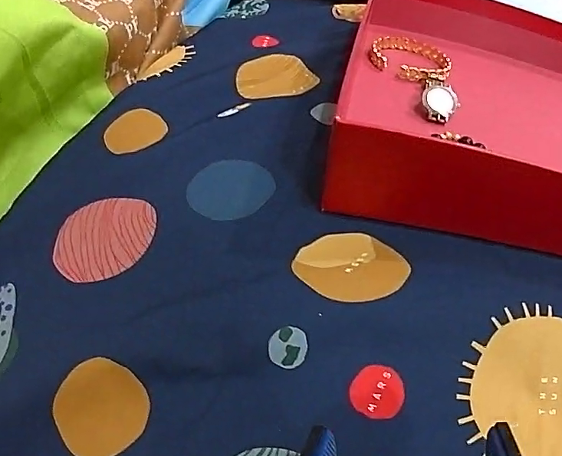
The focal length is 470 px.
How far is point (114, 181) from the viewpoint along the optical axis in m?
0.225

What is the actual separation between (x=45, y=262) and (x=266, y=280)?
0.101 m

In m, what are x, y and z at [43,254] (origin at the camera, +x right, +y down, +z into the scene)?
(-0.108, 0.007, 0.194)

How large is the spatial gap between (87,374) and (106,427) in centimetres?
2.2

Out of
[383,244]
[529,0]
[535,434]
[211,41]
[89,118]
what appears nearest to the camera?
[535,434]

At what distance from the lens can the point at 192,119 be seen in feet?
0.856

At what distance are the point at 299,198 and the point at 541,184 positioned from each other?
0.350ft

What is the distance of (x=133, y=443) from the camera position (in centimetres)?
13.9

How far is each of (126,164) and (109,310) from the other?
0.088 m

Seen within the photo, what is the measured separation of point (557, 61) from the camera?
0.342 m

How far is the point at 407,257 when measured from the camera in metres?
0.192

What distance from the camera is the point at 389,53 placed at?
0.327 meters

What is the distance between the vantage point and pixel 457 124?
269 mm

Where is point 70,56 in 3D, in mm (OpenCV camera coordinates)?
(-128, -102, 245)

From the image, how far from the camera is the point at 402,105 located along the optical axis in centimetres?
27.9

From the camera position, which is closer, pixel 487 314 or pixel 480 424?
pixel 480 424

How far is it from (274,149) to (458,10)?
221 mm

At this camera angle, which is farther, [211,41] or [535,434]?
[211,41]

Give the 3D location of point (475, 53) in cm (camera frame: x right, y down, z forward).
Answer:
(14.8, -15.0, 34.6)

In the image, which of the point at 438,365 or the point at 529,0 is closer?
the point at 438,365

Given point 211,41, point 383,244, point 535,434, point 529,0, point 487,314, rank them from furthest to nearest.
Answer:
point 529,0
point 211,41
point 383,244
point 487,314
point 535,434

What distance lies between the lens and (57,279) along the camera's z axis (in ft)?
0.604

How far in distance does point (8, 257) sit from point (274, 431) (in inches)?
5.74
